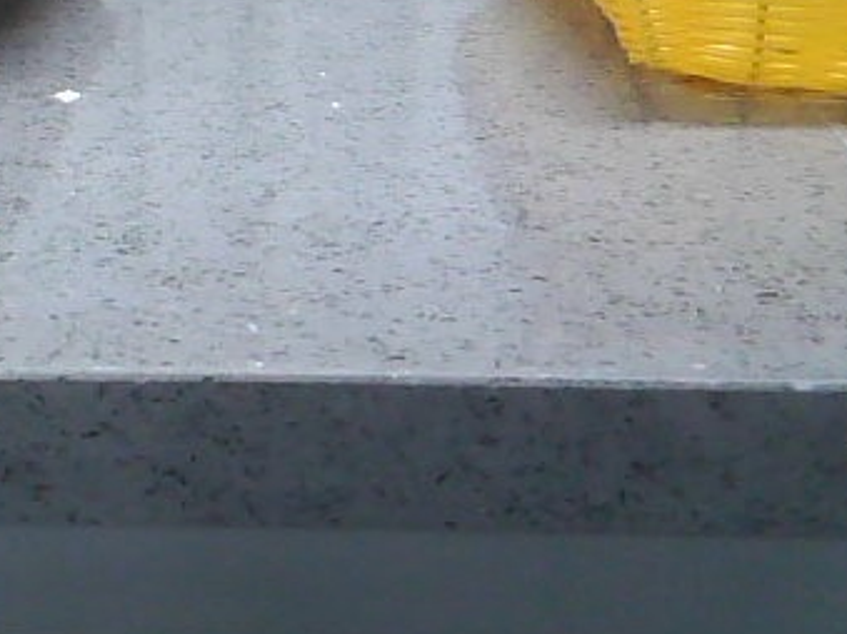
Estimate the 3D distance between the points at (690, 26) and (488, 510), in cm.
17.8
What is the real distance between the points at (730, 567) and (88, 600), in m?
0.154
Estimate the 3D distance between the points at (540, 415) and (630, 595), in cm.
7.4
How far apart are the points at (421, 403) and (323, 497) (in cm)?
3.1
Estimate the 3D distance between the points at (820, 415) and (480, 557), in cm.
8.5
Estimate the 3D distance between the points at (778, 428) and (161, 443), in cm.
12.7
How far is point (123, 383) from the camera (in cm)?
25.2
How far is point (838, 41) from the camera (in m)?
0.364
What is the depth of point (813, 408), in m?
0.250
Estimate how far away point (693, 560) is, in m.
0.291
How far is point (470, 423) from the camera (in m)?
0.252
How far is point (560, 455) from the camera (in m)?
0.255
